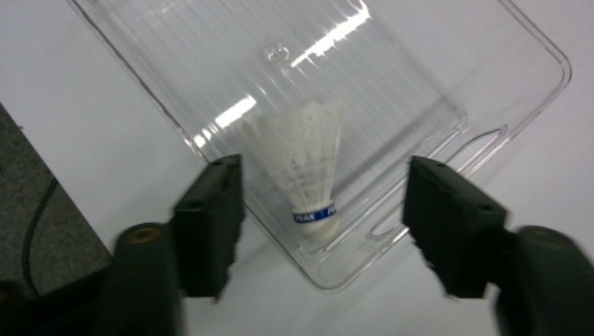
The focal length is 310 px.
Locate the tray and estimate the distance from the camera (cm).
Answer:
(391, 77), 21.6 cm

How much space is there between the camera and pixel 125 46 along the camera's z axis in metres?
0.210

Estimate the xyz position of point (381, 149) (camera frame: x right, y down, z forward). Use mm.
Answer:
(58, -13, 209)

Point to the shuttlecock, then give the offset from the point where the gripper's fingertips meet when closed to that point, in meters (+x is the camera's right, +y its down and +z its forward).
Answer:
[311,168], offset (-0.001, -0.007, 0.066)

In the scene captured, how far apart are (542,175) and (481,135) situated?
0.166 feet

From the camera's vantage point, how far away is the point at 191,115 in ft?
0.676

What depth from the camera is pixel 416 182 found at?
9.7cm

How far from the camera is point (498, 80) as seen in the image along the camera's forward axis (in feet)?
0.718

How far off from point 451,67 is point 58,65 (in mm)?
275

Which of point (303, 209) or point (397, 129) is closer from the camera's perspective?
point (303, 209)

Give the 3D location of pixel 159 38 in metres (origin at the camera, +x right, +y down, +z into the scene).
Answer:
(-0.097, -0.091, 0.212)

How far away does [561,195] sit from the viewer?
208 mm

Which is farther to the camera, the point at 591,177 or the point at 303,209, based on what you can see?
the point at 591,177

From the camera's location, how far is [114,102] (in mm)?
205

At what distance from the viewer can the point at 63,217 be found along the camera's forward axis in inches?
28.18

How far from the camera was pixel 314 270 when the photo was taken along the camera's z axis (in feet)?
0.643

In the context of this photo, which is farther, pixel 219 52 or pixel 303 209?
pixel 219 52

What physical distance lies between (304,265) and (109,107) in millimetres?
168

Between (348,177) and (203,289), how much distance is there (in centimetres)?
14.3
